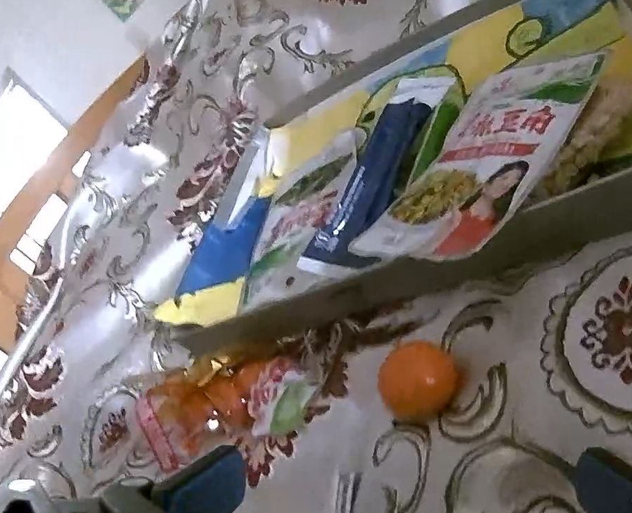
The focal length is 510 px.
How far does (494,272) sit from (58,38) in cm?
151.0

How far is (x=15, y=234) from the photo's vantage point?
0.716m

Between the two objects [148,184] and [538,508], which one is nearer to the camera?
[538,508]

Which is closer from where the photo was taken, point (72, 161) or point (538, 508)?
point (538, 508)

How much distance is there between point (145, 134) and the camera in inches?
27.81

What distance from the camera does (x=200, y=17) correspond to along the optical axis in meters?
0.745

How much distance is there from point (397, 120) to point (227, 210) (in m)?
0.186

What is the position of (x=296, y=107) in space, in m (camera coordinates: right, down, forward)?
(-0.022, -0.148, 0.502)

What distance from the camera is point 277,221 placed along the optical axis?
431 mm

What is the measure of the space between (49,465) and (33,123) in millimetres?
1574

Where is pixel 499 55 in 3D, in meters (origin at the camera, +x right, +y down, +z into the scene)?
(0.132, -0.157, 0.356)

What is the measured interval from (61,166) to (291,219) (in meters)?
0.596

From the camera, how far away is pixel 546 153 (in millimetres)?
212

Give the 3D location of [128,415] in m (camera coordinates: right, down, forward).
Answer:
(-0.161, 0.126, 0.400)

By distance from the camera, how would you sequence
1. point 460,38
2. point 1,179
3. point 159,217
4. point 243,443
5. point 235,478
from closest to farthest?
point 235,478 < point 243,443 < point 460,38 < point 159,217 < point 1,179

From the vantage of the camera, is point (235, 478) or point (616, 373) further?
point (616, 373)

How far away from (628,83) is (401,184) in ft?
0.482

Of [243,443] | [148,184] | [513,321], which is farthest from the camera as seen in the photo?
[148,184]

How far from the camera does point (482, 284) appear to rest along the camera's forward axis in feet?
0.782

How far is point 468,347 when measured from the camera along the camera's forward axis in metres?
0.219

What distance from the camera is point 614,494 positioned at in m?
0.086

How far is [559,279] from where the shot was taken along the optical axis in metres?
0.198

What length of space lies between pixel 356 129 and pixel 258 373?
0.242 meters
